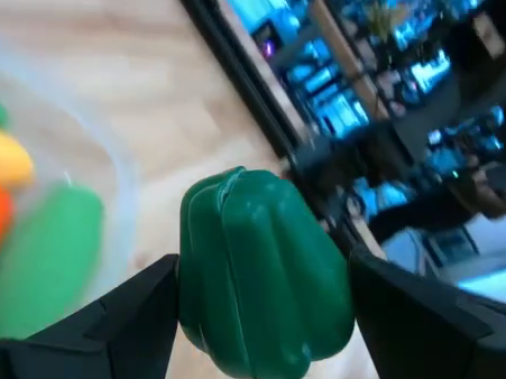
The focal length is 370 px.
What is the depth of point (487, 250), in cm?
442.9
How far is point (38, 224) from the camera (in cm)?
17.7
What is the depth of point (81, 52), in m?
0.325
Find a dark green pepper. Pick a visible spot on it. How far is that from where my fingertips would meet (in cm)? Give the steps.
Where the fingertips would meet: pixel (262, 269), depth ~ 11.0 cm
Dark green pepper: pixel (266, 315), depth ~ 8.4 cm
Ahead = object depth - fingertip depth = 8.4 - 11.0 = -2.6 cm
Right of the fingertips ~ -0.1 cm
Down from the fingertips ~ 0.6 cm
Straight-line distance = sqrt(ahead**2 + right**2 + down**2) = sqrt((-2.6)**2 + (-0.1)**2 + 0.6**2) = 2.7 cm
